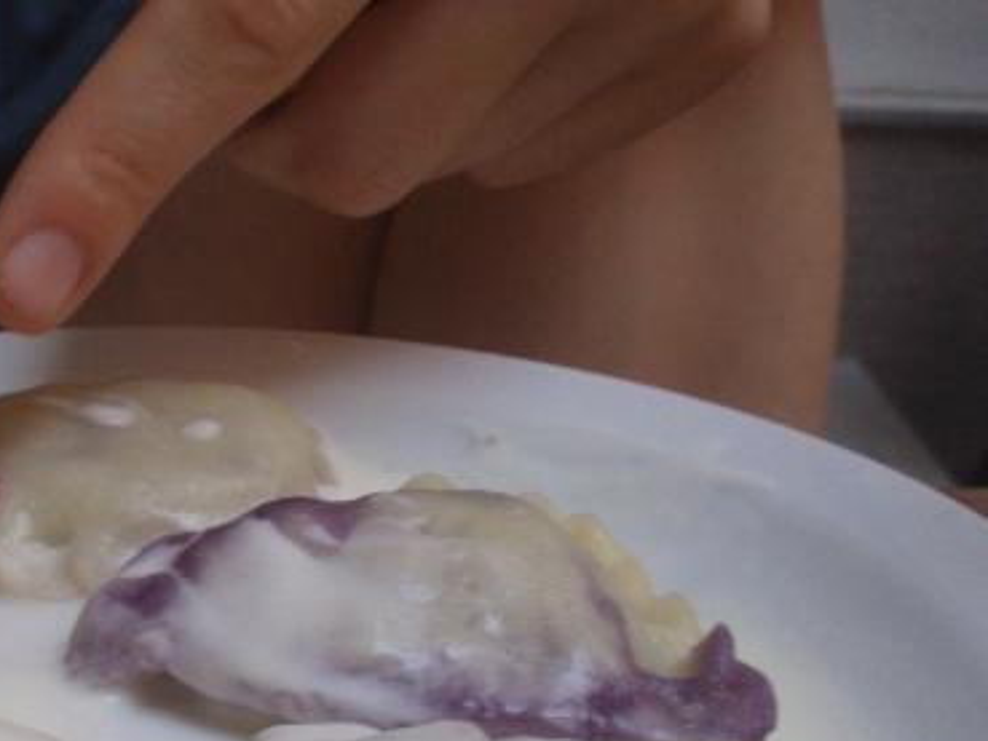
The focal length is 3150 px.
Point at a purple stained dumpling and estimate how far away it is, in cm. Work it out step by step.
Location: (421, 621)
Endpoints: (100, 589), (769, 686)
Size in the image = √((769 − 100)² + (686 − 589)²) = 676 px
Physical size ≈ 7.5 cm
Depth = focal length × physical size ÷ size in the image = 3150 × 7.5 ÷ 676 = 34.9 cm
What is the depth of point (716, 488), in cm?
39.1
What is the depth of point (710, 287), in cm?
47.1
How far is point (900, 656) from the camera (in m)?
0.354
